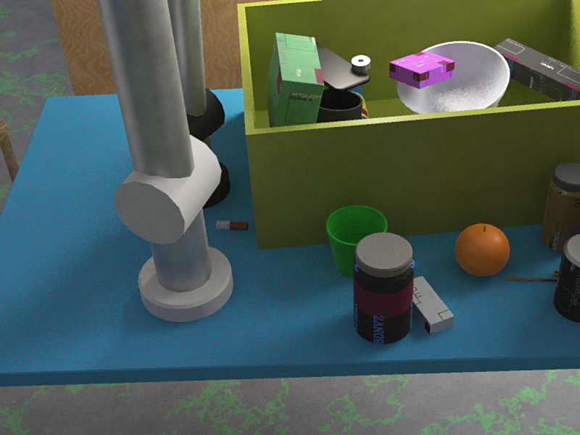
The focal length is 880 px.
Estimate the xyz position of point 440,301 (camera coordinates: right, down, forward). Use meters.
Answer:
(0.213, 0.119, 1.245)

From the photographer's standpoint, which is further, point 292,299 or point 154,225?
point 292,299

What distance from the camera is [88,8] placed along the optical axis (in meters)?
1.856

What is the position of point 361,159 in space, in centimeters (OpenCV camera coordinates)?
(10.4, -8.5, 128.1)

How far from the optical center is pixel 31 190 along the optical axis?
1.530m

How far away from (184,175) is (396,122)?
1.030ft

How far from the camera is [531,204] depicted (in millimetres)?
1363

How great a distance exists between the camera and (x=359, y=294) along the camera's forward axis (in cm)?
117.5

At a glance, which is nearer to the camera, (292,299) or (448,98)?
(292,299)

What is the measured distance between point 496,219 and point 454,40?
400 millimetres

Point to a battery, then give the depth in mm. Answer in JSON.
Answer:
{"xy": [232, 225], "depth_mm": 1410}

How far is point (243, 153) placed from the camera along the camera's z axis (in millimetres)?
1578

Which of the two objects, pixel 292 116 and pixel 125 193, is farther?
pixel 292 116

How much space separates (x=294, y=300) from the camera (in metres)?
1.293

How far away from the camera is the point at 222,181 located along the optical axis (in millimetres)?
1462

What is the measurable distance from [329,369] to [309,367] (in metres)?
0.027

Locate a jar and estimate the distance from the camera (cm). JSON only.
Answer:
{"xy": [383, 288], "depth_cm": 114.1}

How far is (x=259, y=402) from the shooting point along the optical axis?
2094 mm

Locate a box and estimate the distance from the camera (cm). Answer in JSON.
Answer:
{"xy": [293, 81], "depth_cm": 126.9}

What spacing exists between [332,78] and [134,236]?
0.415 meters
